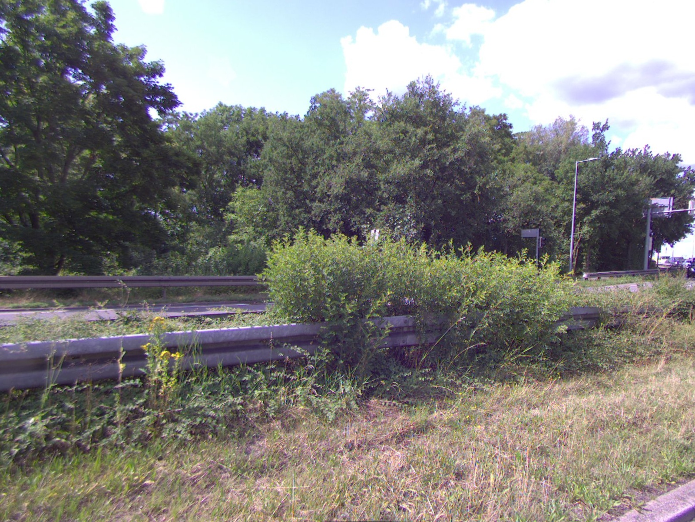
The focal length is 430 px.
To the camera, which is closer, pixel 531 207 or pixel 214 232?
pixel 531 207

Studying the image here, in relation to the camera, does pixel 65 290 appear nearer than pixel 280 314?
No

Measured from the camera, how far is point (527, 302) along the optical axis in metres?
4.89

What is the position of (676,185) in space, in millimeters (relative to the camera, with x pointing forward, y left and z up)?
(40153, -32054, 7109)

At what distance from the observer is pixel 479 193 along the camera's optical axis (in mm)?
22360

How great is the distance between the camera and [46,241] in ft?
46.7

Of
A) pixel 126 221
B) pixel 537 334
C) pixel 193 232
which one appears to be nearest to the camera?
pixel 537 334

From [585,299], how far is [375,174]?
18.5 meters

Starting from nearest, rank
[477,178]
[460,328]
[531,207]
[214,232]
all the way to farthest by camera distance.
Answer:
[460,328] < [477,178] < [531,207] < [214,232]

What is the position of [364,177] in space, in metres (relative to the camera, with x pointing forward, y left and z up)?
(23.14, -0.93, 4.32)

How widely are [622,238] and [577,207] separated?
55.5 ft

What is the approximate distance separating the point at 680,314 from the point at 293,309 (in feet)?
22.6

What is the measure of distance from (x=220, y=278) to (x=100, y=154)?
5826 millimetres

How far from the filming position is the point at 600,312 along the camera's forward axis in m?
5.82

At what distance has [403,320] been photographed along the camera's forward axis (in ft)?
14.1

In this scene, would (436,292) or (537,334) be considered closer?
(436,292)

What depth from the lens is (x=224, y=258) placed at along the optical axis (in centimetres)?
1658

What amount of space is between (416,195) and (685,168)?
1734 inches

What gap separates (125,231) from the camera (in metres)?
16.3

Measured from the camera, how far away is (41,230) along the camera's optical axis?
556 inches

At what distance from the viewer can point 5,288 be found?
13559 mm

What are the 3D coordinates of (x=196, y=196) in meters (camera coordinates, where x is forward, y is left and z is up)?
(39.16, 13.46, 5.55)

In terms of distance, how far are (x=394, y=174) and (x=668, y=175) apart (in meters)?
35.4
